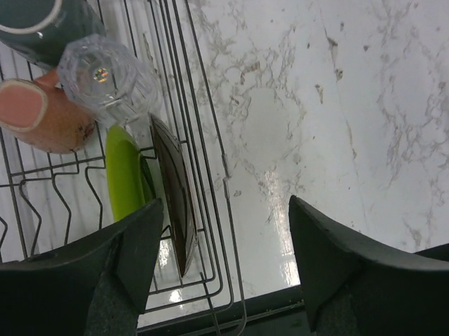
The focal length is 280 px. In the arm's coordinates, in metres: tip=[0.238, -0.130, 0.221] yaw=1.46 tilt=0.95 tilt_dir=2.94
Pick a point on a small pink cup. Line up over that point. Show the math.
Small pink cup: pixel (38, 112)
Where the gripper would land: (208, 193)
Gap right in the image ≈ -0.148 m
Gap up in the image ≈ 0.072 m
Image right, in the arm's axes = (cos(yaw), sin(yaw)) = (cos(1.46), sin(1.46)) = (0.111, 0.994)
Image up, in the arm's axes = (-sin(yaw), cos(yaw)) = (-0.994, 0.111)
Move = gap right × image right + gap up × image up = -0.148 × (0.111, 0.994) + 0.072 × (-0.994, 0.111) = (-0.088, -0.139) m
New position = tip + move = (0.238, -0.130) + (-0.088, -0.139) = (0.150, -0.269) m
Length of the move = √((-0.088)² + (-0.139)²) = 0.165 m
Lined up to begin with (within 0.02 m)? 0.165 ≥ 0.02, so no
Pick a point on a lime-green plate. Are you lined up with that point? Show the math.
Lime-green plate: pixel (130, 181)
Where the gripper would land: (208, 193)
Gap right in the image ≈ -0.067 m
Gap up in the image ≈ 0.013 m
Image right, in the arm's axes = (cos(yaw), sin(yaw)) = (cos(1.46), sin(1.46)) = (0.111, 0.994)
Image up, in the arm's axes = (-sin(yaw), cos(yaw)) = (-0.994, 0.111)
Move = gap right × image right + gap up × image up = -0.067 × (0.111, 0.994) + 0.013 × (-0.994, 0.111) = (-0.020, -0.065) m
New position = tip + move = (0.238, -0.130) + (-0.020, -0.065) = (0.218, -0.195) m
Length of the move = √((-0.020)² + (-0.065)²) = 0.068 m
Lined up (within 0.02 m)? 0.068 ≥ 0.02, so no
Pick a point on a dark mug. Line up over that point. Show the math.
Dark mug: pixel (38, 28)
Where the gripper would land: (208, 193)
Gap right in the image ≈ -0.149 m
Gap up in the image ≈ 0.143 m
Image right, in the arm's axes = (cos(yaw), sin(yaw)) = (cos(1.46), sin(1.46)) = (0.111, 0.994)
Image up, in the arm's axes = (-sin(yaw), cos(yaw)) = (-0.994, 0.111)
Move = gap right × image right + gap up × image up = -0.149 × (0.111, 0.994) + 0.143 × (-0.994, 0.111) = (-0.159, -0.132) m
New position = tip + move = (0.238, -0.130) + (-0.159, -0.132) = (0.079, -0.262) m
Length of the move = √((-0.159)² + (-0.132)²) = 0.207 m
Lined up to begin with (within 0.02 m)? 0.207 ≥ 0.02, so no
